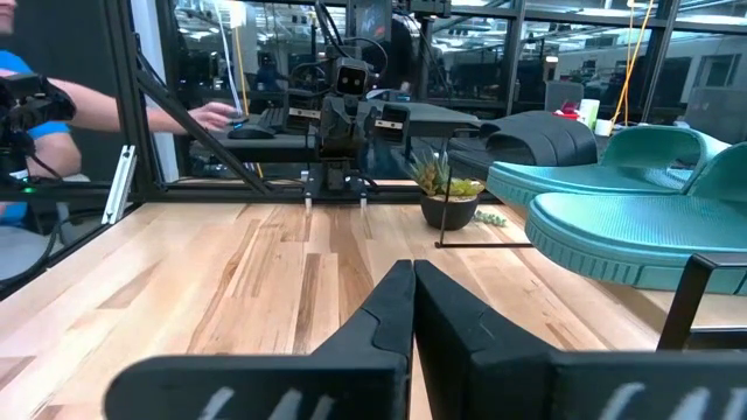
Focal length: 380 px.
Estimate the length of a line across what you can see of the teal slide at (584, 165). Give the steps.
Physical size ~ 15.8 cm
Endpoints: (489, 172), (712, 156)
Size in the image = sqrt((712 - 489)**2 + (172 - 156)**2) = 224 px
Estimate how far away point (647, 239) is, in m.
0.188
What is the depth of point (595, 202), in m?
0.233
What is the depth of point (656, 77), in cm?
352.5
